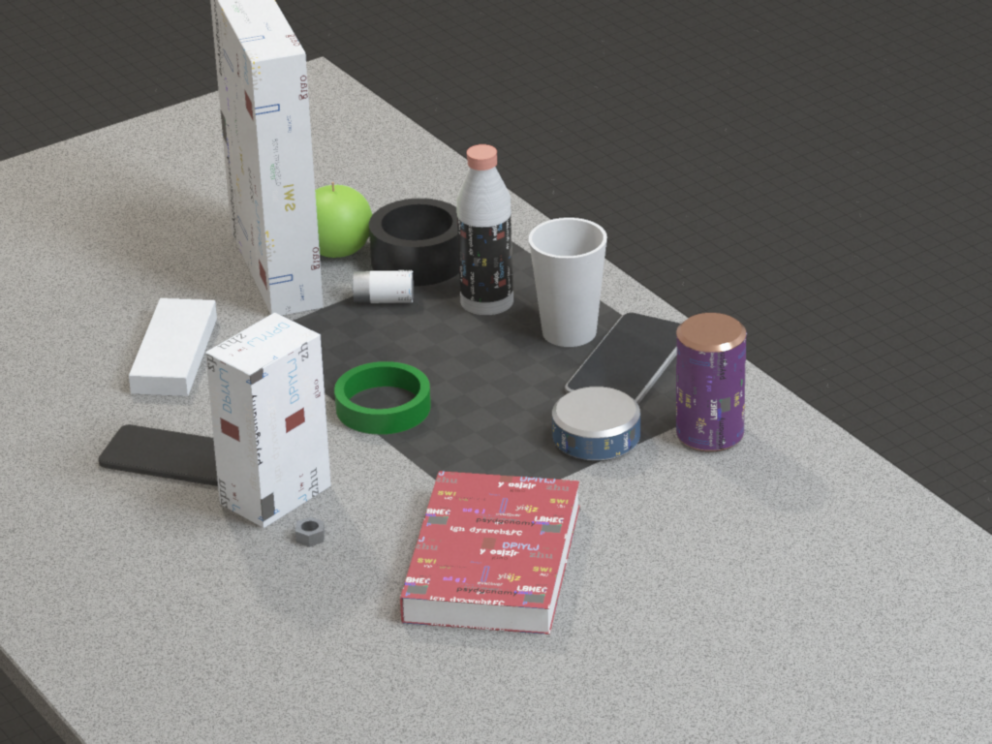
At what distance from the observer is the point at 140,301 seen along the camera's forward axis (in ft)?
10.464

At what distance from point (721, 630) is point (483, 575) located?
0.218m

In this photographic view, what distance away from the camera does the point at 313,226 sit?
311.2 cm

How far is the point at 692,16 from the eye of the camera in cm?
517.7

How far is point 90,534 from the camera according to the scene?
9.337 ft

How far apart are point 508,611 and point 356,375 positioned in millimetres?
414

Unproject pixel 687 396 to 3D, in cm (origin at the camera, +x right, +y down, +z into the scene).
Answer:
(18.3, 2.4, 290.1)

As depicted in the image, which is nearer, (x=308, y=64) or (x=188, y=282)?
(x=188, y=282)

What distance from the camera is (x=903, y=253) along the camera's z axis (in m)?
4.510

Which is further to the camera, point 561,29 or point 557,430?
point 561,29

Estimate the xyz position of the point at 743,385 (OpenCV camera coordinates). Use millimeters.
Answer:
(237, 13, 2906)

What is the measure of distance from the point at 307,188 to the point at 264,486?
0.394 metres

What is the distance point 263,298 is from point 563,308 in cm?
33.3

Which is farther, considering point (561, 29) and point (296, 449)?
point (561, 29)

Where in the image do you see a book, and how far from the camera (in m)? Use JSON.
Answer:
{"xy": [491, 553], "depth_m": 2.754}

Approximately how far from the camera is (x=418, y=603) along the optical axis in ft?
8.879

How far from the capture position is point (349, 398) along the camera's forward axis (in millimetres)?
3022

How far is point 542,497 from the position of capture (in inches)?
111.20
